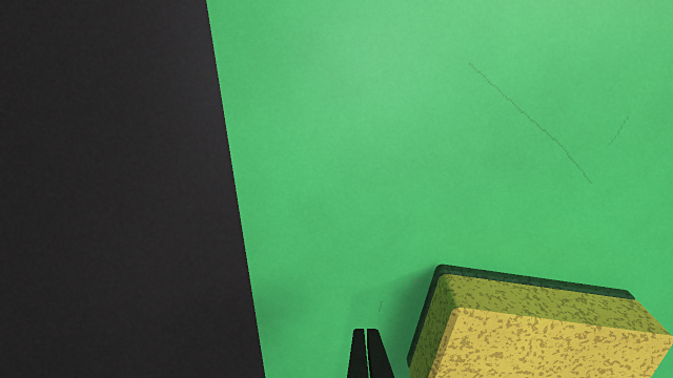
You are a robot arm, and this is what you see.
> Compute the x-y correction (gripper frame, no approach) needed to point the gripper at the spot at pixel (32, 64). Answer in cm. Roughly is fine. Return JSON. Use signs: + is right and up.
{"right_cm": -12, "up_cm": 8}
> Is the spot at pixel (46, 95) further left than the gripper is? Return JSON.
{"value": true}
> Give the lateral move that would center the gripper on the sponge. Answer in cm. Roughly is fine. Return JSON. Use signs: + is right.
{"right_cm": 6}
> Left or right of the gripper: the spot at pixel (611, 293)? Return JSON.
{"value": "right"}
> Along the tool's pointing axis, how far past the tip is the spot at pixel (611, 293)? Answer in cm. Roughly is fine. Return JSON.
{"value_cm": 4}
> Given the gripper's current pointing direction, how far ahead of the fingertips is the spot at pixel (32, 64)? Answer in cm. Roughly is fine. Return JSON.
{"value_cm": 4}
